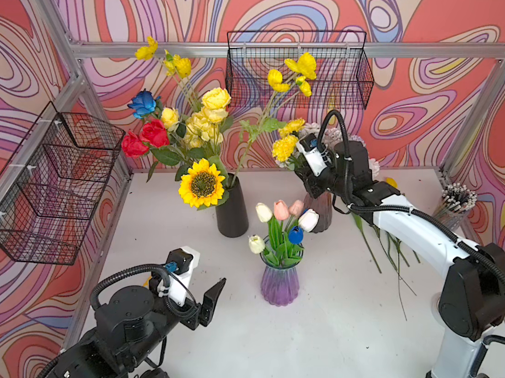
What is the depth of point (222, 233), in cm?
103.7
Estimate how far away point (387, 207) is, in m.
0.612
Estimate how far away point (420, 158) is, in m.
1.250
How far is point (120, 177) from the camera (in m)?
1.234
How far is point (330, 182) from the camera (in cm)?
74.6
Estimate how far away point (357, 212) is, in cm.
65.3
